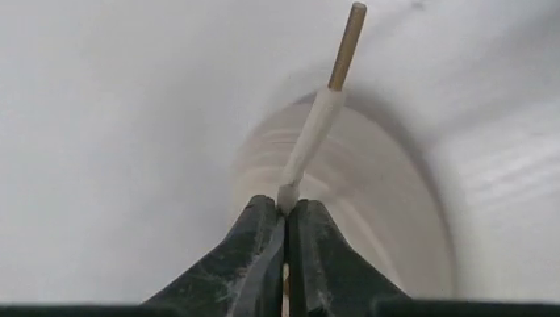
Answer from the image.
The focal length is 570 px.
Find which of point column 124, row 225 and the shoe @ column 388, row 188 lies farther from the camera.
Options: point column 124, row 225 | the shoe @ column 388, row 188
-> point column 124, row 225
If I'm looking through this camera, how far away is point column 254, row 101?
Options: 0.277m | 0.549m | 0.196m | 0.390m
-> 0.277m
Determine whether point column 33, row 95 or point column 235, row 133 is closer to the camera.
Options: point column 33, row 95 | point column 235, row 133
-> point column 235, row 133
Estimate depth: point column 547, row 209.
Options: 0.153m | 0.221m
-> 0.221m
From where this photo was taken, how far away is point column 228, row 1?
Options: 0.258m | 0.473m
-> 0.258m
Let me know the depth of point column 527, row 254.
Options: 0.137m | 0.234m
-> 0.234m
